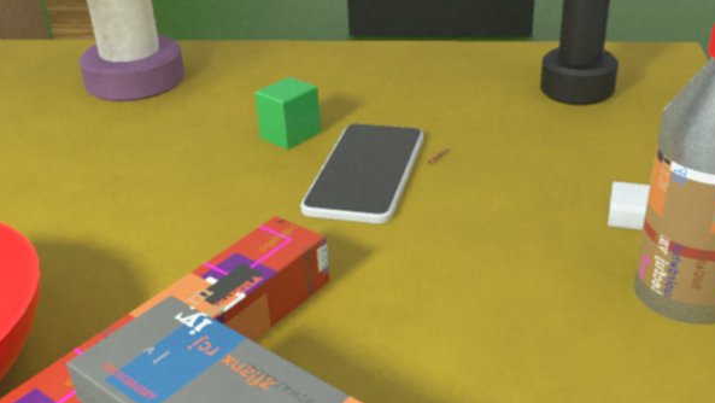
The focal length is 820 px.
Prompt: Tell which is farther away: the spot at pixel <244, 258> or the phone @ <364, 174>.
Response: phone @ <364, 174>

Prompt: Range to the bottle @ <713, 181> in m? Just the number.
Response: 0.451

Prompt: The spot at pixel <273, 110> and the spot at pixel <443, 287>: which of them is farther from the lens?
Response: spot at pixel <273, 110>

